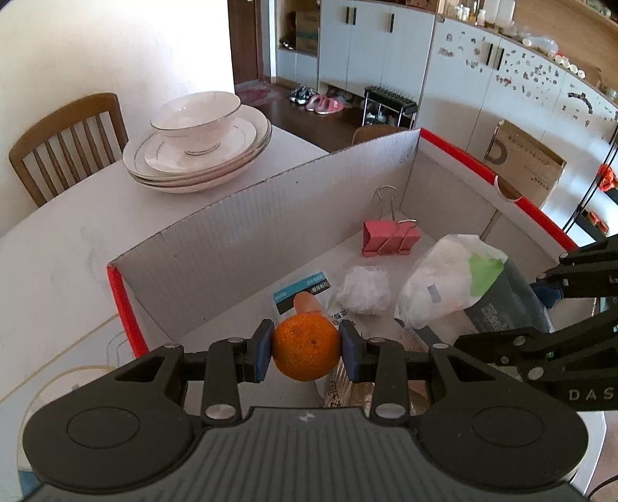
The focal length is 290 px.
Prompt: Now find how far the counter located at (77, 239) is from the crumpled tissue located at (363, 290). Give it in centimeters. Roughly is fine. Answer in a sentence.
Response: Measured point to point, the crumpled tissue located at (363, 290) and the counter located at (77, 239) are 35 centimeters apart.

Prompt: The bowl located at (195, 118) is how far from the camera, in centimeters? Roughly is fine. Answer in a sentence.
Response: The camera is separated from the bowl located at (195, 118) by 32 centimeters.

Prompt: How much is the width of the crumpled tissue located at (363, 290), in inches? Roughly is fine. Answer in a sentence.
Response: A grasp on the crumpled tissue located at (363, 290) requires a jaw opening of about 2 inches.

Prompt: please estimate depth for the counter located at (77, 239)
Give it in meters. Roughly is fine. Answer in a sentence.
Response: The estimated depth of the counter located at (77, 239) from the camera is 0.29 meters.

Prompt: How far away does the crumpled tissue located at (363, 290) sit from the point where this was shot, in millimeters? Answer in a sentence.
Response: The camera is separated from the crumpled tissue located at (363, 290) by 228 millimeters.

